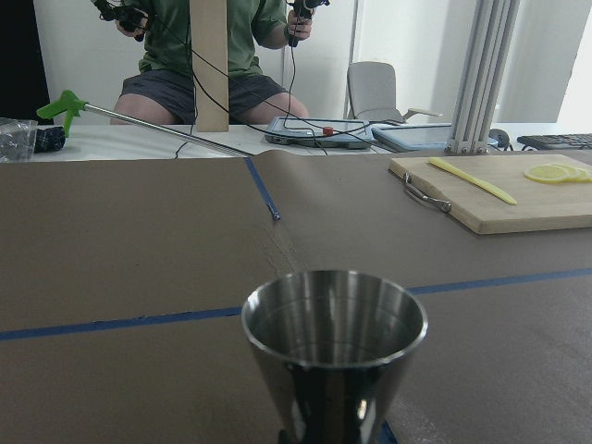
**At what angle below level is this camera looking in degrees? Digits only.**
25

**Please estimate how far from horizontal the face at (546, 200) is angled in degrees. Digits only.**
0

